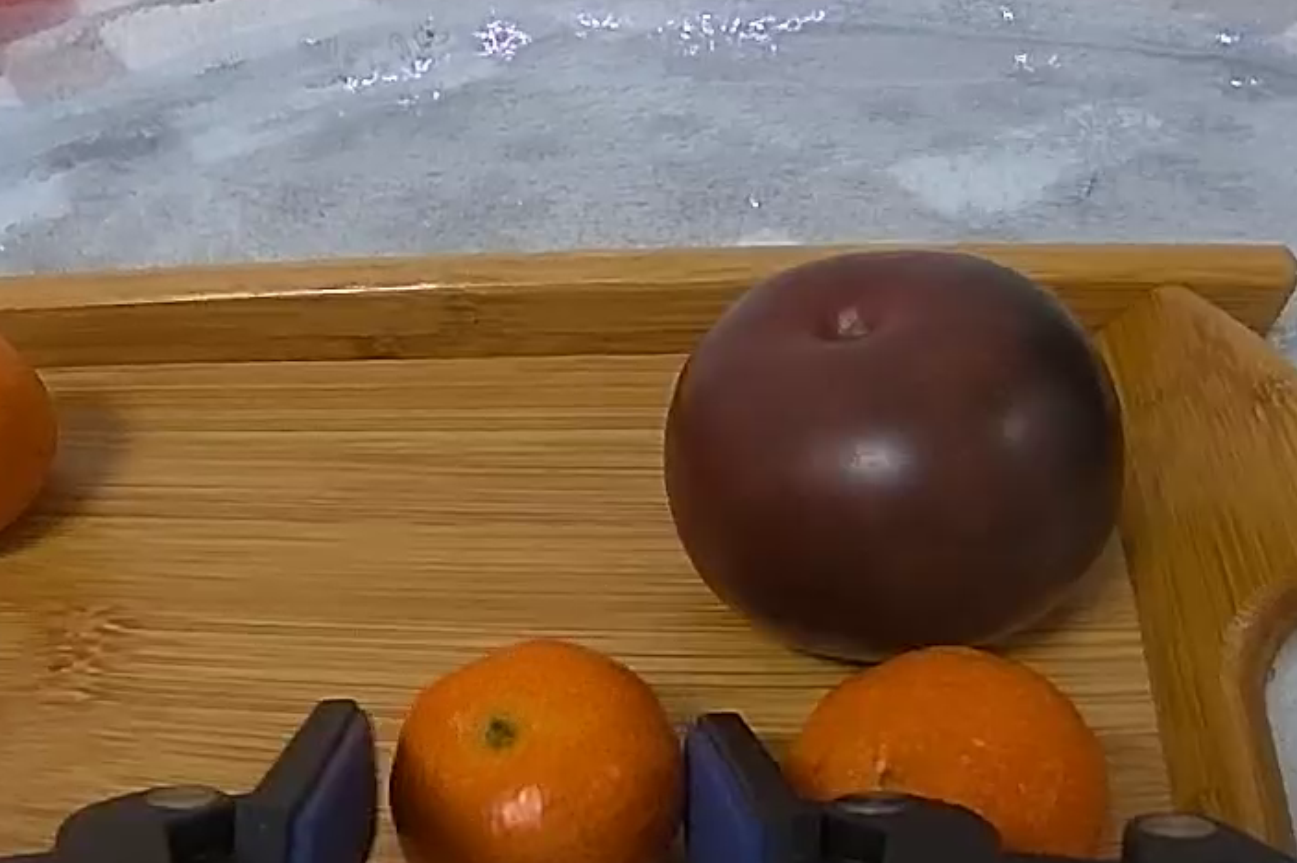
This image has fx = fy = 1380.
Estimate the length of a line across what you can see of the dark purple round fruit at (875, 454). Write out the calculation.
Real span ~ 6.4 cm
Opposite edges: (667, 477), (1120, 427)
Apparent span = sqrt((1120 - 667)**2 + (477 - 427)**2) = 456 px
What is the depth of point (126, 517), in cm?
24.1
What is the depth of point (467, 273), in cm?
25.7
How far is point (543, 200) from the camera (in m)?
0.331
